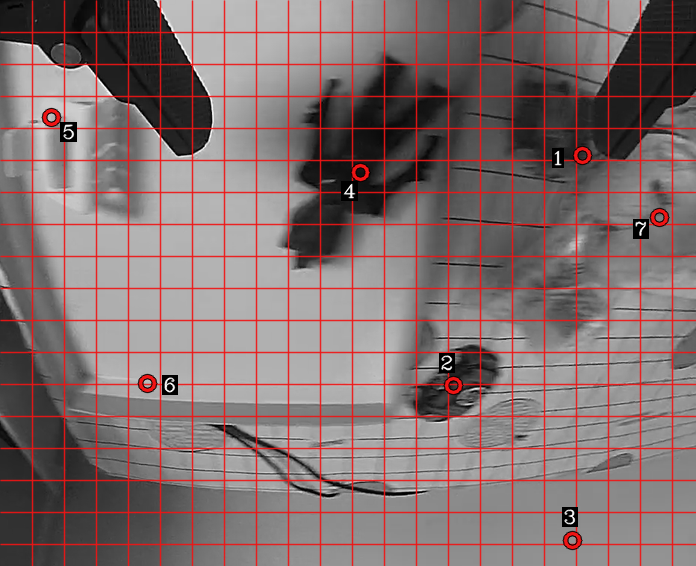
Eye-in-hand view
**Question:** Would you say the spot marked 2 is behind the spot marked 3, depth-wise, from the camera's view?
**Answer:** No.

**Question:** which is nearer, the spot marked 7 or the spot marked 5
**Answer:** The spot marked 5.

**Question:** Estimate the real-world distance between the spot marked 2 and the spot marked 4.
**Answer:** 0.150 m.

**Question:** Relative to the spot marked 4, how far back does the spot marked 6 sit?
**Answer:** 0.096 m.

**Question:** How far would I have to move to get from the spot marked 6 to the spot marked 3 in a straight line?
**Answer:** 0.434 m.

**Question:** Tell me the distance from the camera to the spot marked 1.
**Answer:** 0.165 m.

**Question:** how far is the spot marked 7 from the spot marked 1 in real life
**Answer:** 0.066 m.

